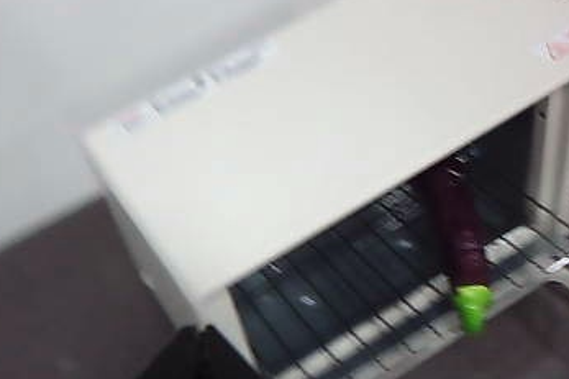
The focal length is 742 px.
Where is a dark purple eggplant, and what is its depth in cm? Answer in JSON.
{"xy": [456, 224], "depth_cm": 55.0}
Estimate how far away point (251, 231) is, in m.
0.47
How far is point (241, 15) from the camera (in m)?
0.80
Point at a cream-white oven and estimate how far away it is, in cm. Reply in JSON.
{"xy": [350, 110], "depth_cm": 52.8}
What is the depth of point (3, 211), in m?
0.80
